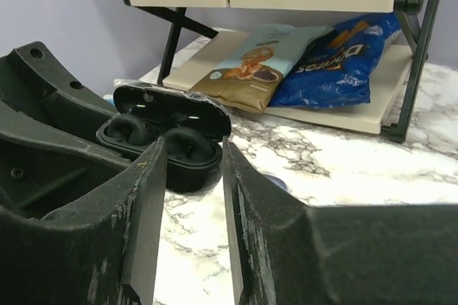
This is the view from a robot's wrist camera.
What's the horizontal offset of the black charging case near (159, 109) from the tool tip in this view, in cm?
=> left by 1.7
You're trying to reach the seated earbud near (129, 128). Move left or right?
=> left
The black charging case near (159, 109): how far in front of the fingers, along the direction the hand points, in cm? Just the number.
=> 2.7
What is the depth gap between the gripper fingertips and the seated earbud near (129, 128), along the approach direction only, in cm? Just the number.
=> 1.9
